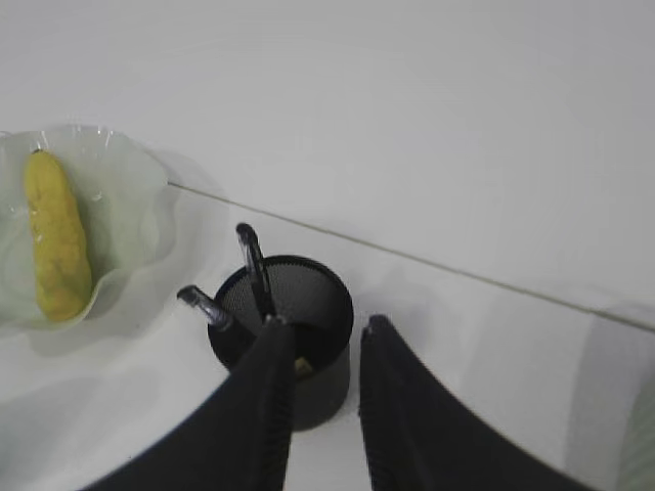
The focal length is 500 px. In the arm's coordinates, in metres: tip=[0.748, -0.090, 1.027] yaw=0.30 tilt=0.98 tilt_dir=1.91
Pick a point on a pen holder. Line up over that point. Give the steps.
Pen holder: at (317, 296)
Where the gripper would land: (343, 460)
Offset right in the image ≈ -0.012 m
Offset up in the image ≈ 0.093 m
Image right, in the arm's axes = (cos(yaw), sin(yaw)) = (cos(0.30), sin(0.30)) = (0.955, 0.296)
Image up, in the arm's axes = (-sin(yaw), cos(yaw)) = (-0.296, 0.955)
Move = offset right × image right + offset up × image up = -0.012 × (0.955, 0.296) + 0.093 × (-0.296, 0.955) = (-0.039, 0.085) m
New position = tip + move = (0.748, -0.090) + (-0.039, 0.085) = (0.709, -0.005) m
Distance to move = √((-0.039)² + 0.085²) = 0.094 m
Lined up already (within 0.02 m)? 0.094 ≥ 0.02, so no
